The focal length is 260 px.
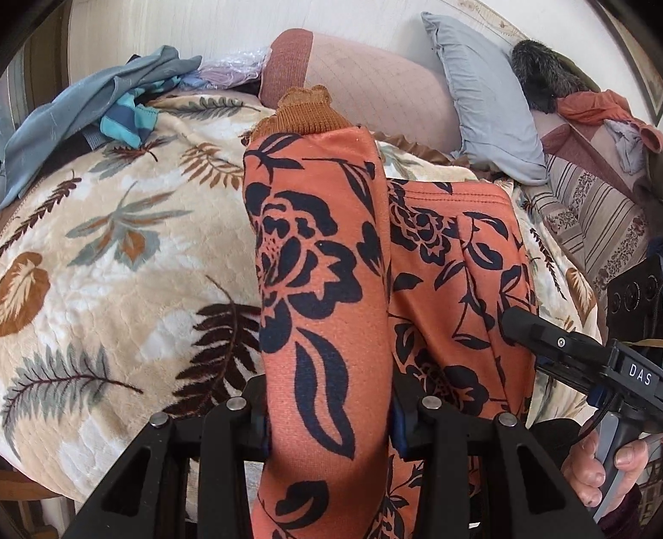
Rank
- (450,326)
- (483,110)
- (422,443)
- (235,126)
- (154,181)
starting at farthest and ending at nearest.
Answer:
(483,110), (235,126), (154,181), (450,326), (422,443)

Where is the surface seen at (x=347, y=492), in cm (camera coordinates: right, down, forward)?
(0.6, 7.4, 6.4)

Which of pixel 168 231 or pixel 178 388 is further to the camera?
pixel 168 231

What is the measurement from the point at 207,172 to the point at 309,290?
323mm

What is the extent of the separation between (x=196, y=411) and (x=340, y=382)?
15.2 centimetres

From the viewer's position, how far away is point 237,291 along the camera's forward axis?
230mm

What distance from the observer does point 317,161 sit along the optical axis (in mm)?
102

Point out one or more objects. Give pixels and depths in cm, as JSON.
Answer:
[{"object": "orange floral garment", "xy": [323, 291], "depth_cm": 8.2}]

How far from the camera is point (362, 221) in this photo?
0.09 m

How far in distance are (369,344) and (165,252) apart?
239 millimetres

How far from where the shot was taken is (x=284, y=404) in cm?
7.2

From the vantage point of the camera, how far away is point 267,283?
3.57 inches

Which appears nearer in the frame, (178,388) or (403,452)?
(403,452)

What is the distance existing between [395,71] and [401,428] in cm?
74.8

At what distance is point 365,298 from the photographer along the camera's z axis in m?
0.08

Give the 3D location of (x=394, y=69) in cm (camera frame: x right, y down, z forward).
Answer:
(16.5, -52.8, 53.1)

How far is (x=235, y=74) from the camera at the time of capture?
49.7cm

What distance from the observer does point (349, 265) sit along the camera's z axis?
8.6 cm
